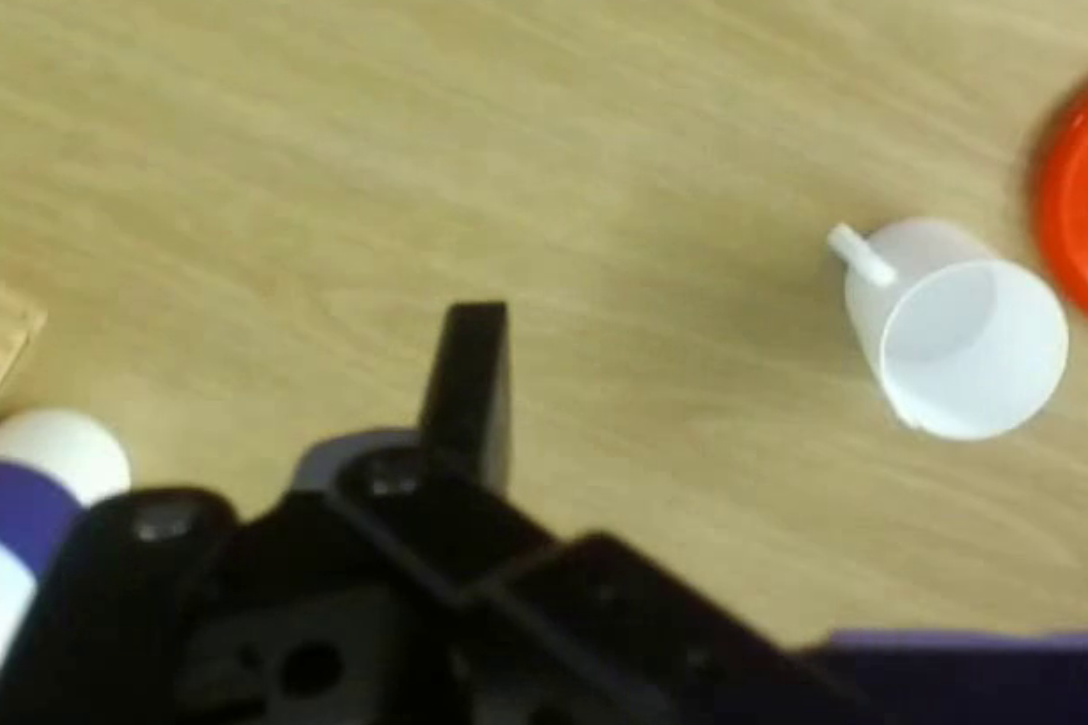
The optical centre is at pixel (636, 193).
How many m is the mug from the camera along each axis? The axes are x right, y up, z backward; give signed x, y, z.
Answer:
[0.132, -0.060, -0.506]
